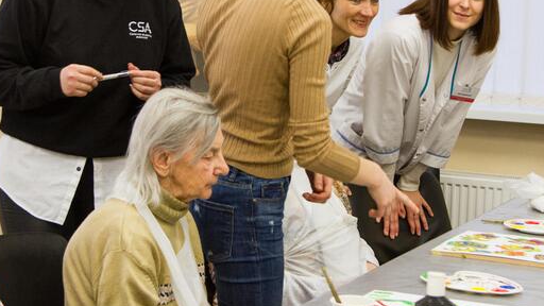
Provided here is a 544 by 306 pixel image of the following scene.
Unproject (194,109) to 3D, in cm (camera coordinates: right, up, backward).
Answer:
(-15, 8, -206)

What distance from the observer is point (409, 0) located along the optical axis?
15.0ft

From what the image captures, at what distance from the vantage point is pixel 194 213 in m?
2.32

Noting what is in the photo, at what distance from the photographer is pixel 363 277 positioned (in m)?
2.25

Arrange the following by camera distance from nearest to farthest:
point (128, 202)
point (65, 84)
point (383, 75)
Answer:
point (128, 202), point (65, 84), point (383, 75)

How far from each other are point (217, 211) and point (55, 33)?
2.17ft

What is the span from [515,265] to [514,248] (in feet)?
0.50

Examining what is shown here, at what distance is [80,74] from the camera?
2399mm

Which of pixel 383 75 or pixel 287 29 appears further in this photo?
pixel 383 75

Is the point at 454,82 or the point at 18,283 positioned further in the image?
the point at 454,82

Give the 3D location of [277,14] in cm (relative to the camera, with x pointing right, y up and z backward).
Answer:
(1, 28, -215)

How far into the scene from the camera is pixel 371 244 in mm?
3165

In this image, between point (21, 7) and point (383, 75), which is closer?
point (21, 7)

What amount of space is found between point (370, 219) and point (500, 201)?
1.48 meters

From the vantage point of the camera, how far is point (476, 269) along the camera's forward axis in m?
2.35

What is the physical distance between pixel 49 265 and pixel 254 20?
65 centimetres

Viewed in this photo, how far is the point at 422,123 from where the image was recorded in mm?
3392

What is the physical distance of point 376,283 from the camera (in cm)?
220

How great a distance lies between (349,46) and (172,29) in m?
0.93

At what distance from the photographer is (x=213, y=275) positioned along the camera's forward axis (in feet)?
7.89

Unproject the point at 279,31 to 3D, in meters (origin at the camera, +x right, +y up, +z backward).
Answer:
(0.02, 0.25, -2.14)

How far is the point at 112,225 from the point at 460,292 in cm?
71

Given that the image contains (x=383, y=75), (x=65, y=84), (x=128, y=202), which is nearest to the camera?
(x=128, y=202)
